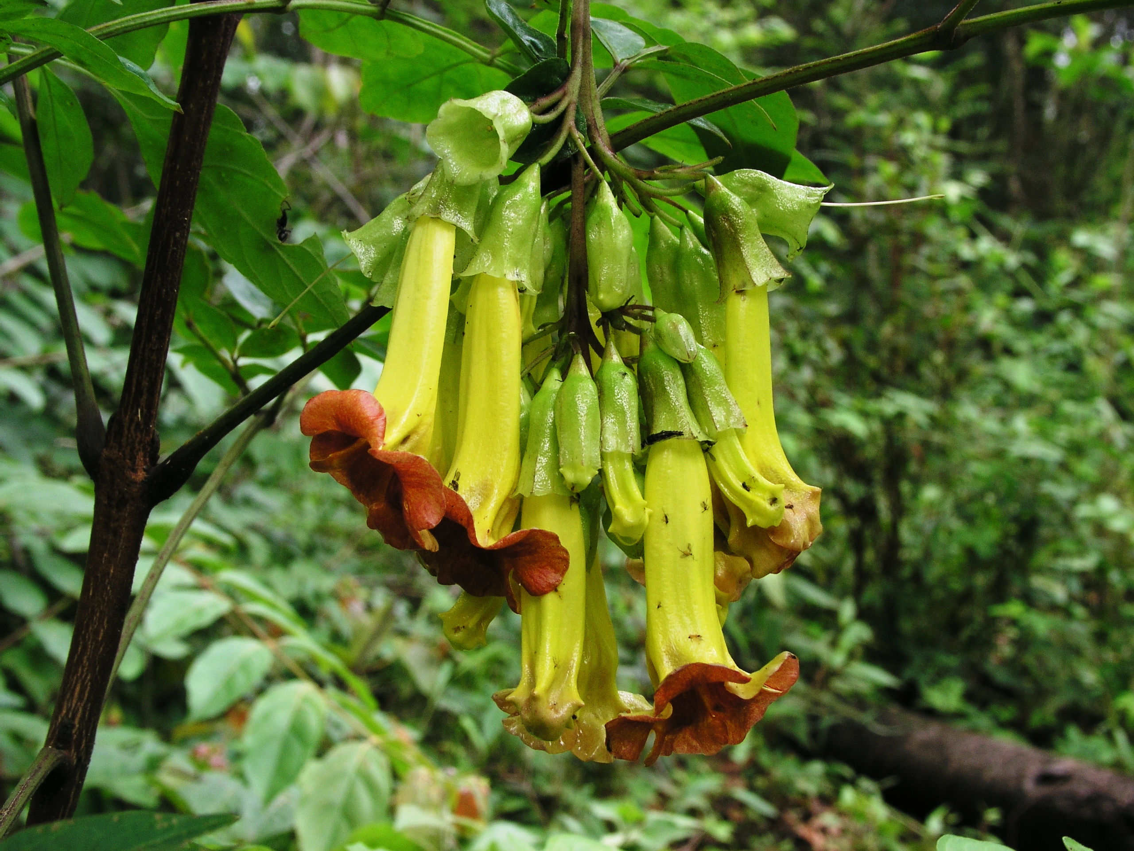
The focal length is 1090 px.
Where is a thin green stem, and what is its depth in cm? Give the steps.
Position in the image: (64, 290)
Endpoints: (9, 66), (98, 474)
Apparent size = √((98 - 9)² + (474 - 66)²) = 418 px
Real size ≈ 7.8 cm
Distance from the camera = focal length × real size / apparent size = 1090 × 7.8 / 418 = 20.3 cm
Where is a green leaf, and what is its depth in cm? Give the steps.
Position in the image: (246, 213)
Endpoints: (128, 95), (339, 325)
Apparent size = √((339 - 128)² + (325 - 95)²) = 312 px
Real size ≈ 6.2 cm
Distance from the camera = focal length × real size / apparent size = 1090 × 6.2 / 312 = 21.7 cm
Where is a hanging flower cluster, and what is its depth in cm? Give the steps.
Position in the image: (582, 428)
Endpoints: (491, 92), (663, 755)
Apparent size = √((663 - 491)² + (755 - 92)²) = 685 px
Real size ≈ 11.8 cm
Distance from the camera = focal length × real size / apparent size = 1090 × 11.8 / 685 = 18.8 cm
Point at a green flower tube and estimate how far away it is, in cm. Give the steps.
Position in the image: (620, 447)
Endpoints: (611, 341), (627, 545)
Apparent size = √((627 - 611)² + (545 - 341)²) = 205 px
Real size ≈ 3.5 cm
Distance from the camera = focal length × real size / apparent size = 1090 × 3.5 / 205 = 18.6 cm
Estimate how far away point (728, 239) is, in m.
0.20
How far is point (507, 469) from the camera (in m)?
0.18
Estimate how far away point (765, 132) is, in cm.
22.4
